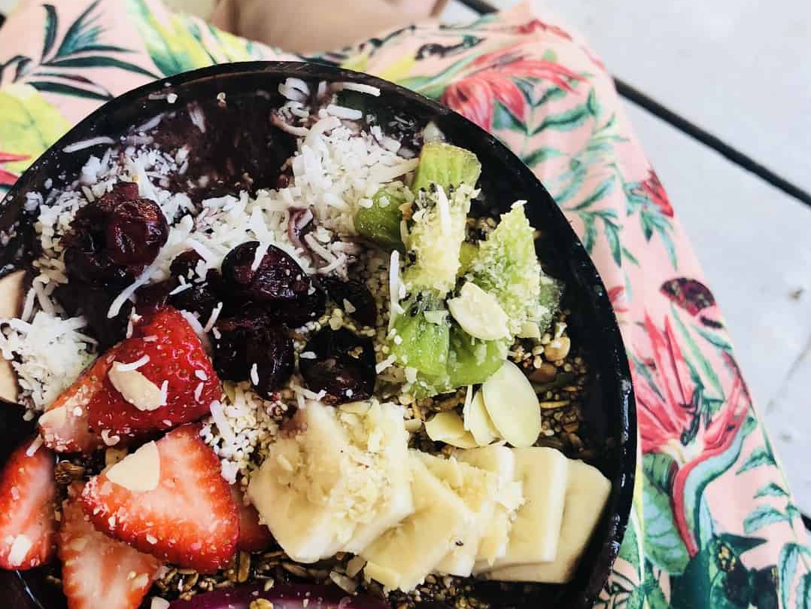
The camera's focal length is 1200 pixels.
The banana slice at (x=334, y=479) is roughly 3.4 centimetres across.
